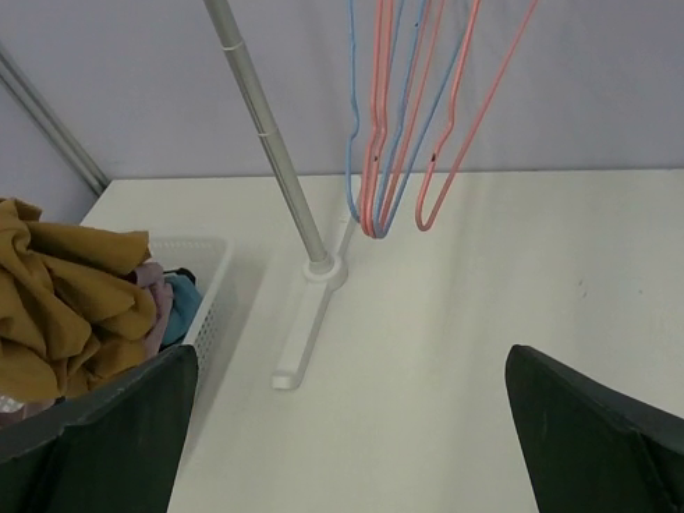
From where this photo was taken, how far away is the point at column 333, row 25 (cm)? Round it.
71 cm

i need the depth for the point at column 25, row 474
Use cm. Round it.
7 cm

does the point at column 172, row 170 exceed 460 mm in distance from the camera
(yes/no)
yes

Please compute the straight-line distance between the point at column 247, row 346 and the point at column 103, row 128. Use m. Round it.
0.53 m

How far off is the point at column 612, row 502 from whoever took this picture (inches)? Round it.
3 in

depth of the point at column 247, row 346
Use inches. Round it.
29 in

